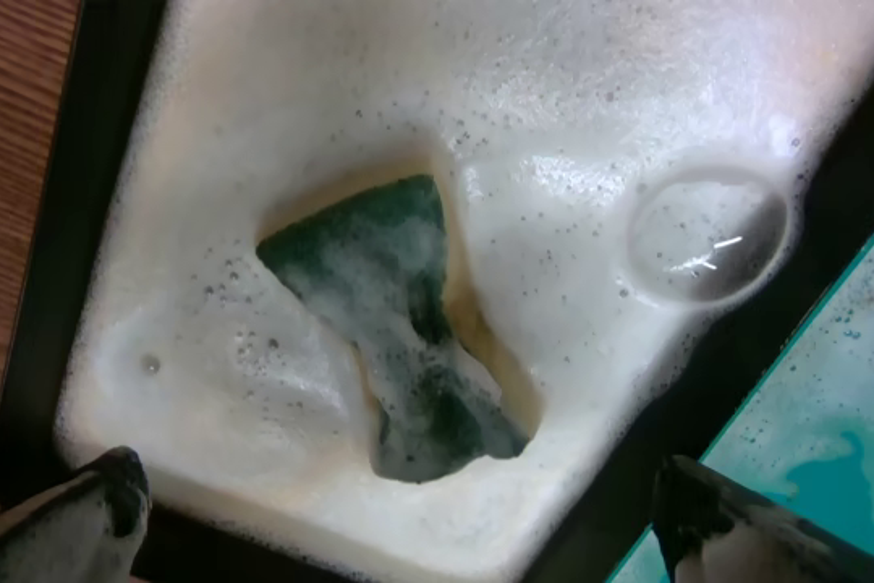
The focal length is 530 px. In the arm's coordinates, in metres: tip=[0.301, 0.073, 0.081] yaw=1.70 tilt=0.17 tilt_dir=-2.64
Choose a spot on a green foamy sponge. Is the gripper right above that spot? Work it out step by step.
Green foamy sponge: at (398, 339)
Where the gripper would land: (411, 351)
Gap right in the image ≈ -0.003 m
Gap up in the image ≈ 0.004 m
Image right, in the arm's axes = (cos(yaw), sin(yaw)) = (cos(1.70), sin(1.70)) = (-0.129, 0.992)
Image up, in the arm's axes = (-sin(yaw), cos(yaw)) = (-0.992, -0.129)
Move = gap right × image right + gap up × image up = -0.003 × (-0.129, 0.992) + 0.004 × (-0.992, -0.129) = (-0.004, -0.003) m
New position = tip + move = (0.301, 0.073) + (-0.004, -0.003) = (0.297, 0.070) m
Length of the move = √((-0.004)² + (-0.003)²) = 0.005 m
Lined up (within 0.02 m)? 0.005 < 0.02, so yes
